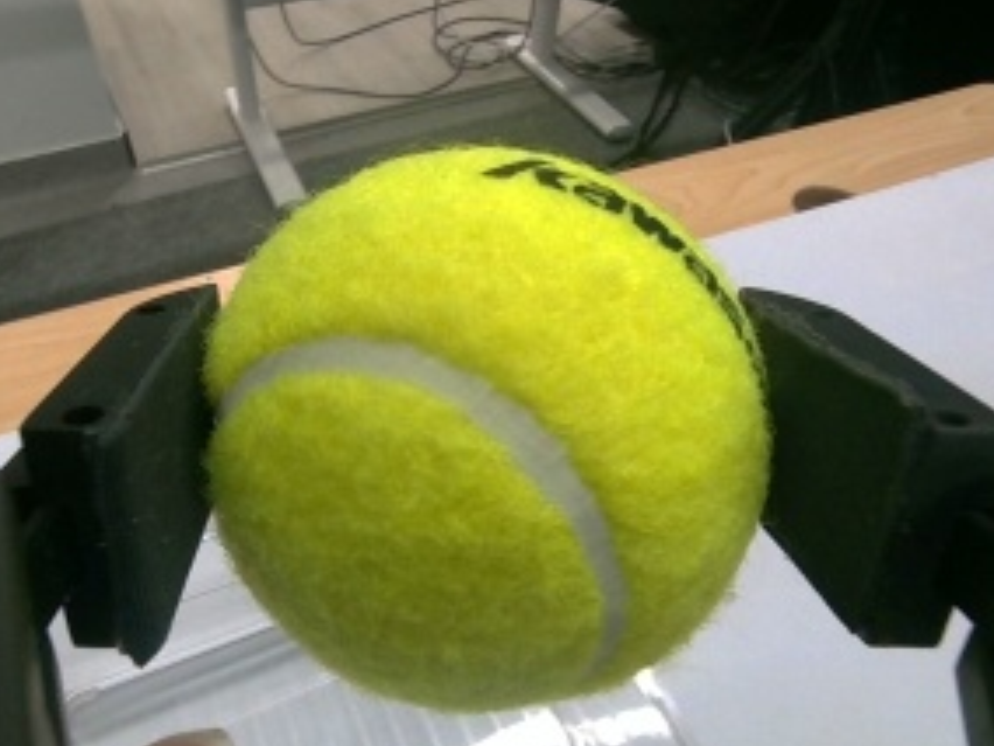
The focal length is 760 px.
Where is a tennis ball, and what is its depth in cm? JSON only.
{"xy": [484, 450], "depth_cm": 7.7}
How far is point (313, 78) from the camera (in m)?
1.991
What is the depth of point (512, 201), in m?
0.084
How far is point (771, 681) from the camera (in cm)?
25.6
